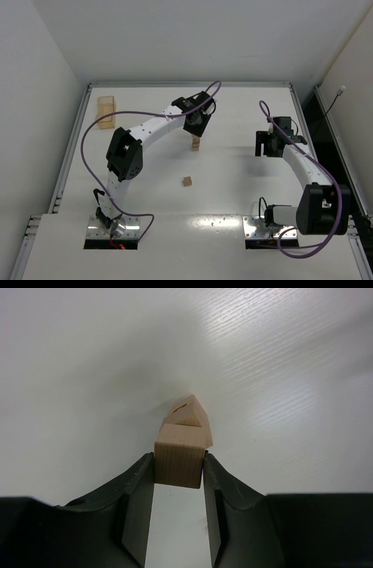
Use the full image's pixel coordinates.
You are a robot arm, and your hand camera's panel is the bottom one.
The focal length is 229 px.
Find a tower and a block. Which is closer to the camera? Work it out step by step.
Tower: at (191, 413), depth ≈ 16.4 cm
Block: at (179, 460), depth ≈ 13.4 cm
Compare the depths: 13.4 < 16.4
Closer to the camera: block
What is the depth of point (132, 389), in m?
0.24
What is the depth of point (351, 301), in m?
0.21
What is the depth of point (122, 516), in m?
0.07
